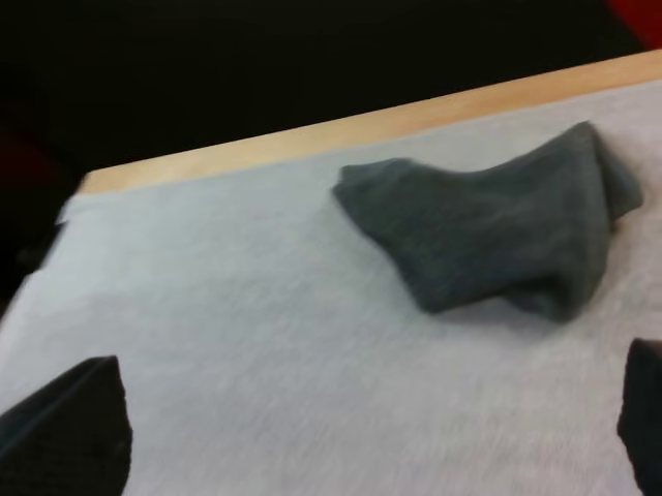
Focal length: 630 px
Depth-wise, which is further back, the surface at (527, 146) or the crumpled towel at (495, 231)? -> the surface at (527, 146)
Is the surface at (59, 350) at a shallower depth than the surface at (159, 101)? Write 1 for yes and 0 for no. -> 1
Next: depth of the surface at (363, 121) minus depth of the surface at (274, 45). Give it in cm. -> about -28.0 cm
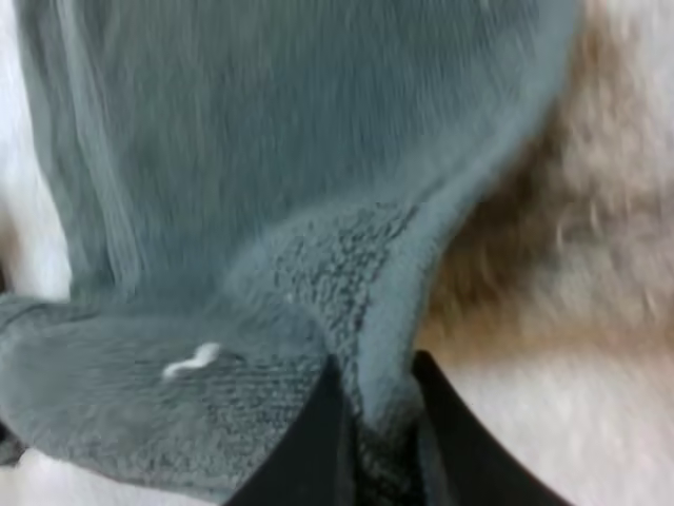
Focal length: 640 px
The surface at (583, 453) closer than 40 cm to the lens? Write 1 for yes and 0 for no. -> 1
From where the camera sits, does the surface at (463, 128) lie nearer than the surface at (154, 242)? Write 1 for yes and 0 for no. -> 1
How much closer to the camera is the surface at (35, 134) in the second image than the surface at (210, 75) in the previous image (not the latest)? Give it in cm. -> 56.2 cm
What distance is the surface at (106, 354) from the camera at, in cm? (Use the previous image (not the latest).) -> about 61.2 cm
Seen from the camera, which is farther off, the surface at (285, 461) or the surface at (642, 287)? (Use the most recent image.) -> the surface at (642, 287)
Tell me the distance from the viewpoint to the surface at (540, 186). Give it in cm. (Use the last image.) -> about 18.0 cm
